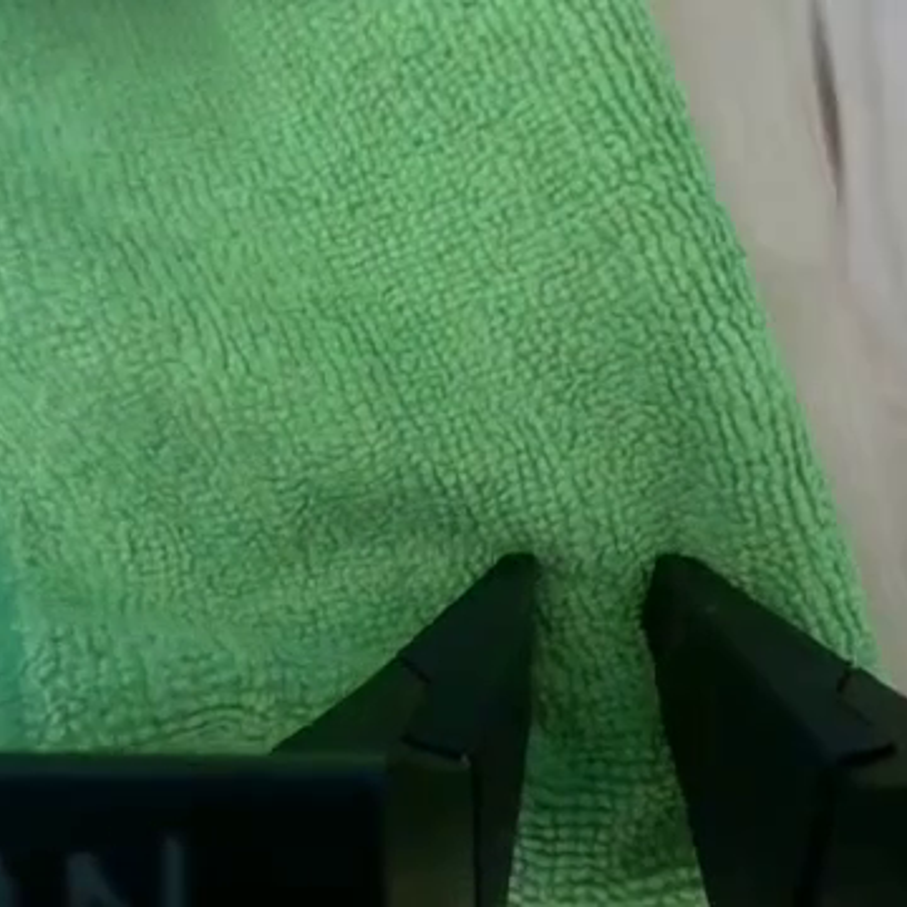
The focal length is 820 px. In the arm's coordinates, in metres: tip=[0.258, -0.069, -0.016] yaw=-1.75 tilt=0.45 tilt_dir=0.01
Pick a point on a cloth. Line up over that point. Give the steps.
Cloth: pixel (338, 328)
Spot straight below the gripper: (596, 604)
Gap right in the picture ≈ -0.034 m
Gap up in the picture ≈ 0.036 m
Picture right, in the arm's axes = (cos(yaw), sin(yaw)) = (cos(-1.75), sin(-1.75)) = (-0.178, -0.984)
Picture up, in the arm's axes = (-sin(yaw), cos(yaw)) = (0.984, -0.178)
Move = gap right × picture right + gap up × picture up = -0.034 × (-0.178, -0.984) + 0.036 × (0.984, -0.178) = (0.041, 0.027) m
Target = tip + move = (0.258, -0.069) + (0.041, 0.027) = (0.299, -0.042) m
Length of the move = √(0.041² + 0.027²) = 0.049 m
Lined up before moving (within 0.02 m)? 0.049 ≥ 0.02, so no
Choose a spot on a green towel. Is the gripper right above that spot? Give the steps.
Green towel: pixel (588, 535)
Spot straight below the gripper: (596, 604)
Gap right in the picture ≈ -0.001 m
Gap up in the picture ≈ 0.009 m
Picture right, in the arm's axes = (cos(yaw), sin(yaw)) = (cos(-1.75), sin(-1.75)) = (-0.178, -0.984)
Picture up, in the arm's axes = (-sin(yaw), cos(yaw)) = (0.984, -0.178)
Move = gap right × picture right + gap up × picture up = -0.001 × (-0.178, -0.984) + 0.009 × (0.984, -0.178) = (0.009, -0.001) m
Target = tip + move = (0.258, -0.069) + (0.009, -0.001) = (0.267, -0.070) m
Length of the move = √(0.009² + (-0.001)²) = 0.009 m
Lined up (within 0.02 m)? 0.009 < 0.02, so yes
